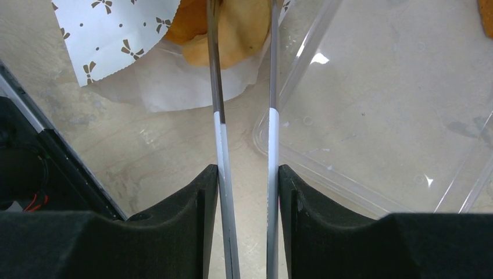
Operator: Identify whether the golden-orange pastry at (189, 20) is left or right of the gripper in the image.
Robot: left
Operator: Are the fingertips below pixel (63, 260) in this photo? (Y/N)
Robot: N
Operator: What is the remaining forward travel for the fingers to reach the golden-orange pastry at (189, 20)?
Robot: 17.2 centimetres
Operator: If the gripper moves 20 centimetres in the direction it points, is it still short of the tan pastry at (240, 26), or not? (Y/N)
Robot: N
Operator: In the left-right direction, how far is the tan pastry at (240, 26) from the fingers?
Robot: 0.8 centimetres left
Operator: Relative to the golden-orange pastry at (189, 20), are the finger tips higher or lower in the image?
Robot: lower
